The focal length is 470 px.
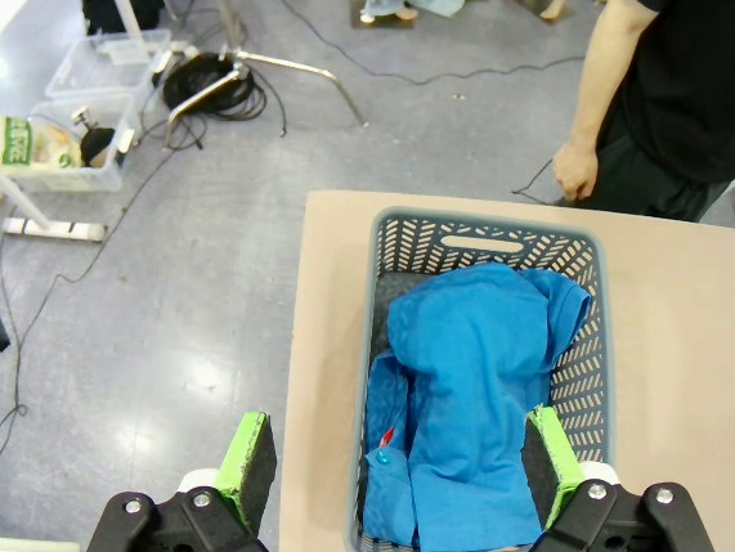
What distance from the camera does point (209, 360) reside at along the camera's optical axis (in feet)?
4.291

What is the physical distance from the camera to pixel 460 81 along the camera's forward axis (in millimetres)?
1769

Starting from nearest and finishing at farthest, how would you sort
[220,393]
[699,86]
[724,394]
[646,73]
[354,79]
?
[724,394], [699,86], [646,73], [220,393], [354,79]

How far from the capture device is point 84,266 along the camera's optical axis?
1.401 metres

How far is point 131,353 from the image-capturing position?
4.269ft

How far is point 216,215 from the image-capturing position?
1492mm

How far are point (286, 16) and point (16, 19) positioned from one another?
1.991 m

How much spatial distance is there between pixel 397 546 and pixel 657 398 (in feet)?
1.179

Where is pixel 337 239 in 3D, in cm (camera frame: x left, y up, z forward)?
(3.4, 4.2, 53.8)

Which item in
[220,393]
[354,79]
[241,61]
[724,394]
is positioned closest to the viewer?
[724,394]

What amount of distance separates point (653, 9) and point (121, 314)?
153.8 centimetres

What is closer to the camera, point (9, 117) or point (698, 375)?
point (698, 375)

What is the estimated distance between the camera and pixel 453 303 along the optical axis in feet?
1.388

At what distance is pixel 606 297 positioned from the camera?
38.9cm

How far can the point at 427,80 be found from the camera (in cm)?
176.2

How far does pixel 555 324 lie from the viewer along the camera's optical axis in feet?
1.423

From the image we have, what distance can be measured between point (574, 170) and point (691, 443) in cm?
49.1

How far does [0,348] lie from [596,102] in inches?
71.71

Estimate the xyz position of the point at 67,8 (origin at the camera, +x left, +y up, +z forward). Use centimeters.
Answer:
(184.4, 161.6, 208.3)

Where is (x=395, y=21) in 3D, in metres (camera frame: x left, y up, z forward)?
(-0.123, 1.157, 1.905)

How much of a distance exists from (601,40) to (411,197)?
0.384 meters
